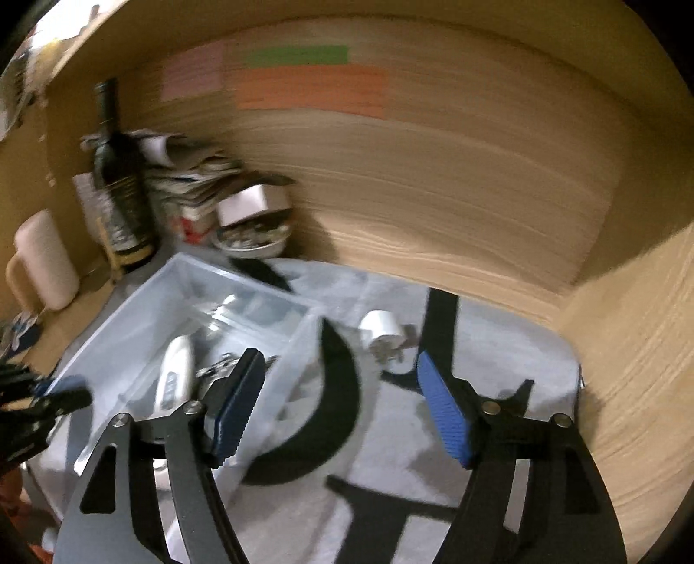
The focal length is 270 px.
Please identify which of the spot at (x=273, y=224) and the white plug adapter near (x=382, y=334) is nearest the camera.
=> The nearer one is the white plug adapter near (x=382, y=334).
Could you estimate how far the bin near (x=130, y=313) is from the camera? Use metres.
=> Around 0.188 metres.
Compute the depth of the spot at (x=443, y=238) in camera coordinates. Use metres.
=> The camera is 0.329 metres from the spot at (x=443, y=238).
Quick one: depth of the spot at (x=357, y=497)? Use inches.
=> I'd say 6.2 inches.
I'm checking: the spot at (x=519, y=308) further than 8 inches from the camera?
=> Yes.
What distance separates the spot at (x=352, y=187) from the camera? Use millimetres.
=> Roughly 329 millimetres from the viewpoint.
